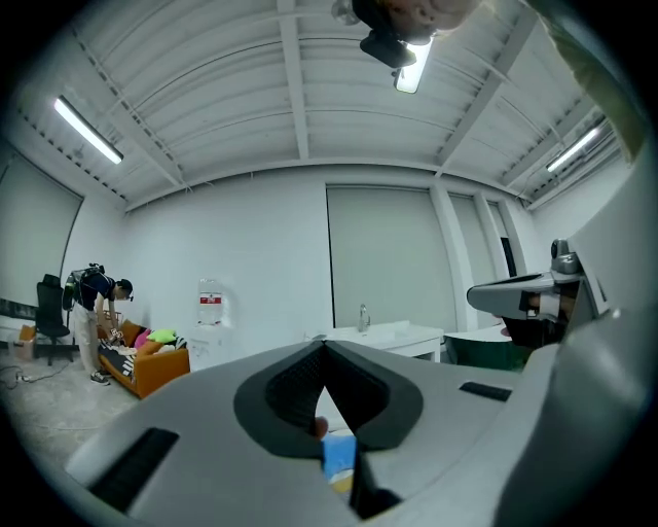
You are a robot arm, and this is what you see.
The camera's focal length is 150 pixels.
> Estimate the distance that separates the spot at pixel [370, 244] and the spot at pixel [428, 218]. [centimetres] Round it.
95 centimetres
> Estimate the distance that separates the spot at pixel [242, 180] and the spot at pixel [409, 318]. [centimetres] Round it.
260 centimetres
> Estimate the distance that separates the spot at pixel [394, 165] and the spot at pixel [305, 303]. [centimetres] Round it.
198 centimetres
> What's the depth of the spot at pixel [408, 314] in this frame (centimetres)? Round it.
151 centimetres
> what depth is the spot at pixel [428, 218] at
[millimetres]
1818 millimetres
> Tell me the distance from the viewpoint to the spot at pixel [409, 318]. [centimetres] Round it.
150 centimetres
